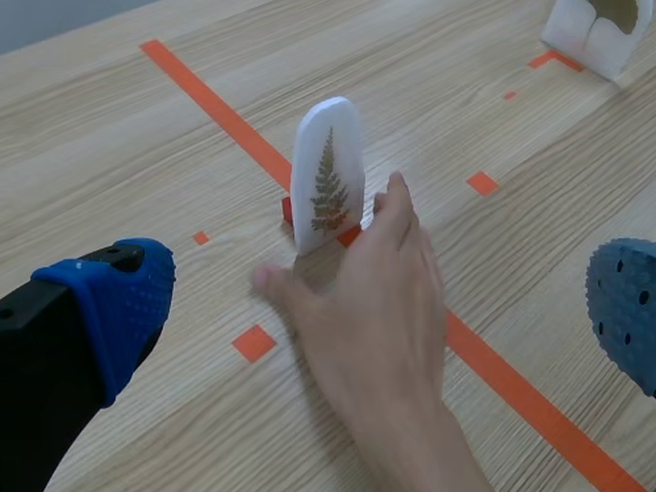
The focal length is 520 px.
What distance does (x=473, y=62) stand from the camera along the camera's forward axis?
0.496m

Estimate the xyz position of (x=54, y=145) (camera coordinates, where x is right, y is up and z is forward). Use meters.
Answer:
(-0.216, 0.080, 0.410)

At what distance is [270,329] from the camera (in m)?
0.323

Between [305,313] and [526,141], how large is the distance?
0.257 metres

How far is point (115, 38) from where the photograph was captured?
497mm

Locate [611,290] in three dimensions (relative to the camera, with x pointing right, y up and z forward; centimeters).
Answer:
(5.7, -0.9, 10.1)

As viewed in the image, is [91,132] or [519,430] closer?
[519,430]

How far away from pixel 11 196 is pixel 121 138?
3.57 inches

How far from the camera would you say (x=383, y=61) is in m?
0.492

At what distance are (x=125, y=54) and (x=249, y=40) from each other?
0.381 feet

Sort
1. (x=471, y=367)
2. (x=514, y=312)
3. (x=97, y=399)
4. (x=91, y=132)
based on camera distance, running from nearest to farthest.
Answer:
(x=97, y=399) → (x=471, y=367) → (x=514, y=312) → (x=91, y=132)

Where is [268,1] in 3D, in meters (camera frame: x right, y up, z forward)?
(-0.063, 0.260, 0.546)

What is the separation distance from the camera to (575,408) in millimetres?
299

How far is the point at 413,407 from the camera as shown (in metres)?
0.251

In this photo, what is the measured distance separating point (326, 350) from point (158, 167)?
0.210m

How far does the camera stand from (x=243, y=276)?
345mm

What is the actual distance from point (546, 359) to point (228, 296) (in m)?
0.204

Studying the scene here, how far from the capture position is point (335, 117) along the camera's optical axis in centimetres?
28.6

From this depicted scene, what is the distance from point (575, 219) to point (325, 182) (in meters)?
0.201

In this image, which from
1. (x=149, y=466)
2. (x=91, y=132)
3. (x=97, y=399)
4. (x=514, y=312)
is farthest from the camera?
(x=91, y=132)

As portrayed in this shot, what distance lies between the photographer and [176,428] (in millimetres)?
286

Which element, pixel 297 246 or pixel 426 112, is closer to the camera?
pixel 297 246

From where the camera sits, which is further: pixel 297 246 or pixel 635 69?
pixel 635 69
